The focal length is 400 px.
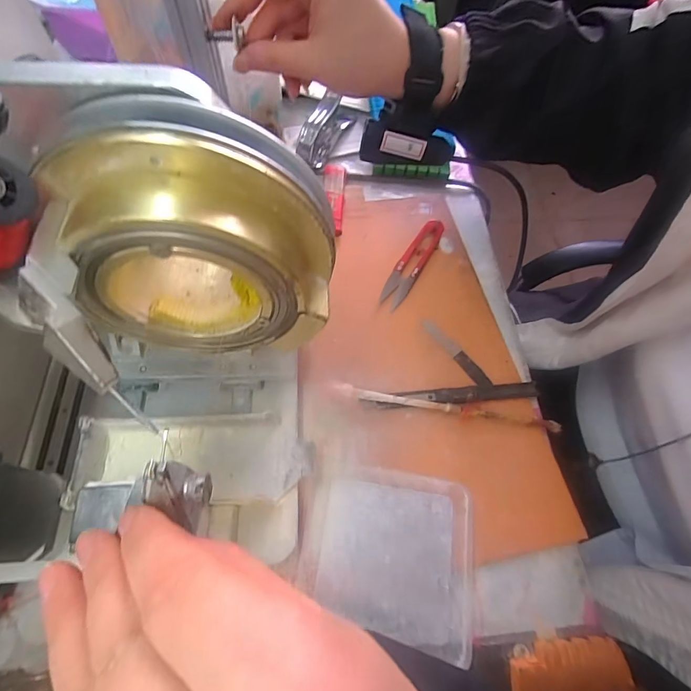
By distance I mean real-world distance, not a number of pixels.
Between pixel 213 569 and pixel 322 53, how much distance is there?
0.30m

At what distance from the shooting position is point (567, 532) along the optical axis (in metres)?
0.27

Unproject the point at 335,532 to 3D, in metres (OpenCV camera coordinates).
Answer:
(-0.006, 0.122, 0.260)

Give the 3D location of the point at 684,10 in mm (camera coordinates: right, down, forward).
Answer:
(214, -211, 252)

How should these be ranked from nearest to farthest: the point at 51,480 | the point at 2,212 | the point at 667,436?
the point at 2,212 < the point at 51,480 < the point at 667,436

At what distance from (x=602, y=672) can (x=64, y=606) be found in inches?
10.94

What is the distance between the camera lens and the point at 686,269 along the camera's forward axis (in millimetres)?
221

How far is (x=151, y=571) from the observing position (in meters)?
0.10

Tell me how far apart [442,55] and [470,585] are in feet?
1.18

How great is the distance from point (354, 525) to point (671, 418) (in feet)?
0.68

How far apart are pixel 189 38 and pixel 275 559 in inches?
13.28

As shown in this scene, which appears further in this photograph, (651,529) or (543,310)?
(543,310)

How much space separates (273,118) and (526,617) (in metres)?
0.47

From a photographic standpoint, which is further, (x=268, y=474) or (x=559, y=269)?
(x=559, y=269)

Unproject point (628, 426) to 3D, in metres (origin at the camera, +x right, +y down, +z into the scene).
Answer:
(0.227, 0.065, 0.320)

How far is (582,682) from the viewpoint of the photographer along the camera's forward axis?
0.22 m

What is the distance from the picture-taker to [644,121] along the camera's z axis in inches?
12.10

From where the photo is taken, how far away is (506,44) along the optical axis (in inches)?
11.23

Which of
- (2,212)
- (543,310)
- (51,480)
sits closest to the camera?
(2,212)

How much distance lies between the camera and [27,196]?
0.422 ft

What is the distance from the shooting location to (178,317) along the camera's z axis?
189 millimetres

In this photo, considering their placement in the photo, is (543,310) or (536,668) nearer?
(536,668)

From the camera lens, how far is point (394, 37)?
0.879 ft
